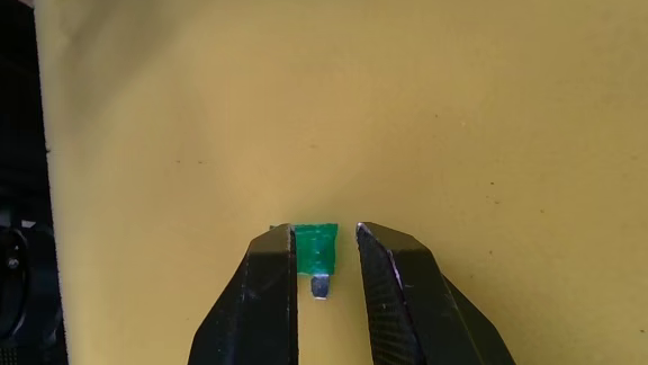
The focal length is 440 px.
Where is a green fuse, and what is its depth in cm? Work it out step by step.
Pixel: (318, 248)
Opposite edges: (316, 224), (316, 297)
Size in pixels = 297 - 224 = 73 px
Real size ≈ 1.7 cm
Depth = focal length × real size / size in pixels = 440 × 1.7 / 73 = 10.2 cm
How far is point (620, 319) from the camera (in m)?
0.07
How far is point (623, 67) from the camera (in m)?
0.08
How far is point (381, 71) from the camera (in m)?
0.11
